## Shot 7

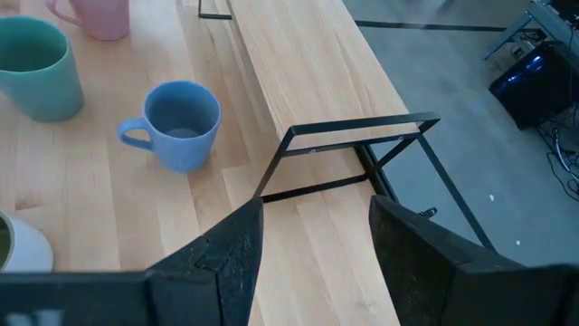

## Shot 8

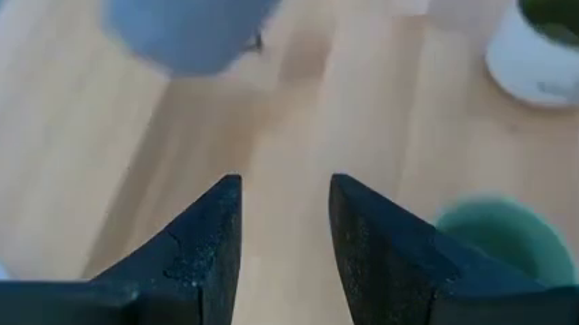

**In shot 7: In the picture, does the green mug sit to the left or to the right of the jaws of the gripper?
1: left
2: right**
1: left

